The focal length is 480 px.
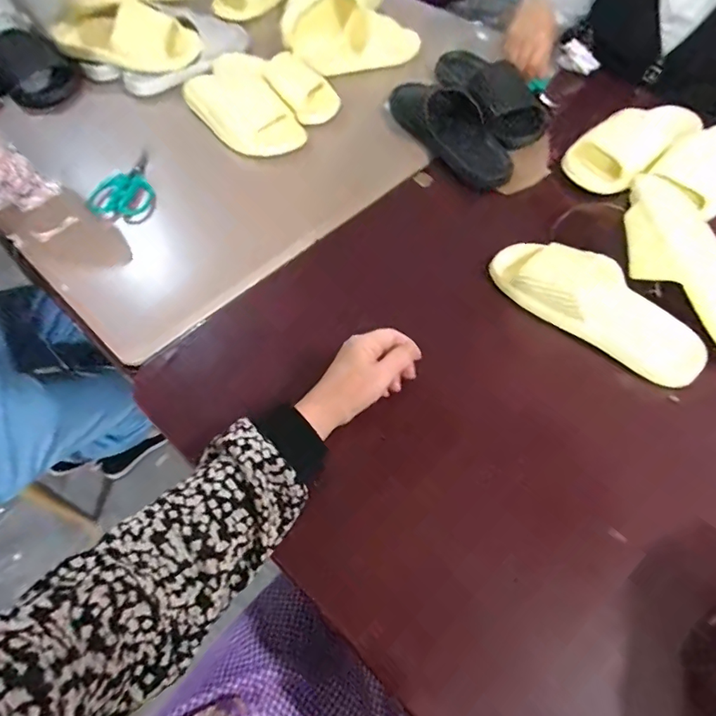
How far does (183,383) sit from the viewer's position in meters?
0.58

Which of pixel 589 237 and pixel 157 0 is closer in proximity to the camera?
pixel 589 237

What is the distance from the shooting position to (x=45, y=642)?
0.27m

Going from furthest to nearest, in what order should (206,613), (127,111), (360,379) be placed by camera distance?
1. (127,111)
2. (360,379)
3. (206,613)

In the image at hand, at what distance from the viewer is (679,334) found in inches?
21.13

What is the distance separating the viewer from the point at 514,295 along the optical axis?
596 millimetres

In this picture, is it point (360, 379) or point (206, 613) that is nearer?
point (206, 613)

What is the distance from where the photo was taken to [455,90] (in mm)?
777

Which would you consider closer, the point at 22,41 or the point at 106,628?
the point at 106,628

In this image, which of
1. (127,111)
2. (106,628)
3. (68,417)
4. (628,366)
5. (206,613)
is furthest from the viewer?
(68,417)

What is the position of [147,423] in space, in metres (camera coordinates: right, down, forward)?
(-0.442, 0.138, 1.004)

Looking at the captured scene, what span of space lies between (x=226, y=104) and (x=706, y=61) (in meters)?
0.83

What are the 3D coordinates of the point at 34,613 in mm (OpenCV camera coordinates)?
(-189, 149, 280)

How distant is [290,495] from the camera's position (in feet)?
1.38

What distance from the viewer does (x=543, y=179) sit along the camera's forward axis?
72.9cm

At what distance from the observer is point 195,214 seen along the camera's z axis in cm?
79.5

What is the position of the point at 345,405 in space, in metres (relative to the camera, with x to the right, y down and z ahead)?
(-0.013, 0.046, 0.467)

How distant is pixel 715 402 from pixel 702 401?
0.44 inches

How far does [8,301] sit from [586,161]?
3.519 ft

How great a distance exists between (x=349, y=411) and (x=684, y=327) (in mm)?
389

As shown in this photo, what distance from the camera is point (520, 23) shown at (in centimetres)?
79.2

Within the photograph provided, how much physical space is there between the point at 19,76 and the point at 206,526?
0.91 meters

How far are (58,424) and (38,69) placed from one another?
0.62m
